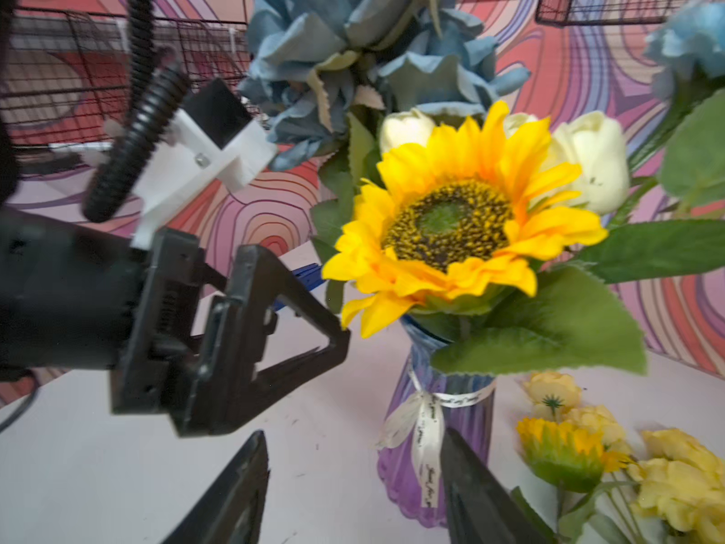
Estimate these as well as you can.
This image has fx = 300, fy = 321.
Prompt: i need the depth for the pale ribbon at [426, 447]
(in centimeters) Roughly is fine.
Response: ~19 cm

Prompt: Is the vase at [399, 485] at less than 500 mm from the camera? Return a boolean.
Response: True

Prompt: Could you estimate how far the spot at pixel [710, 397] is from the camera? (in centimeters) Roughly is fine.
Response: ~41 cm

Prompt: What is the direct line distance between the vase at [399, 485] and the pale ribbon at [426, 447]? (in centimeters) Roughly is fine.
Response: ~10 cm

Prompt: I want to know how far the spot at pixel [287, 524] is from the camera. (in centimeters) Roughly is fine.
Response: ~29 cm

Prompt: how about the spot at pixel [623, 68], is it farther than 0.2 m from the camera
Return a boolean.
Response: True

